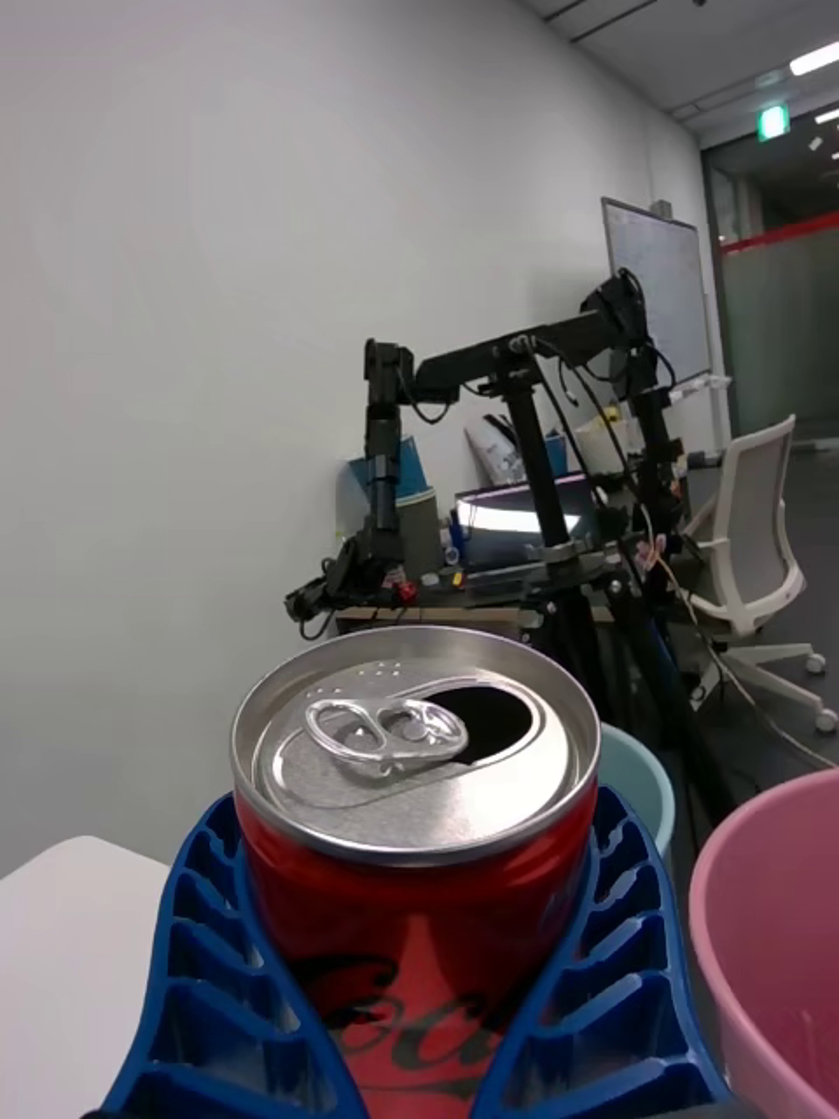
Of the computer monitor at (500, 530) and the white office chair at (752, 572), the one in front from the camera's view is the computer monitor.
